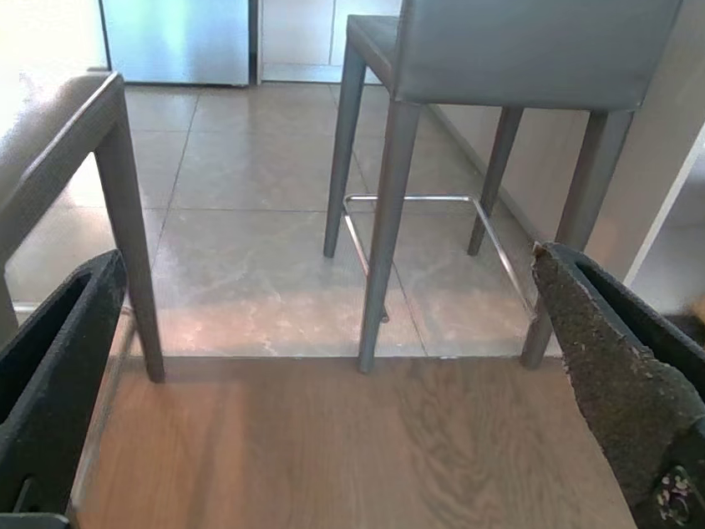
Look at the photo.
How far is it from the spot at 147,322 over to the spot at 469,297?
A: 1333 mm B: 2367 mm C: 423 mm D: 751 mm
D
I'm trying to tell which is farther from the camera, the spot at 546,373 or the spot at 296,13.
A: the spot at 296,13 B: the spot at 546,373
A
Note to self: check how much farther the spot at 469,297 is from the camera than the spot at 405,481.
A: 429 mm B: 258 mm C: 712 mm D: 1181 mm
A
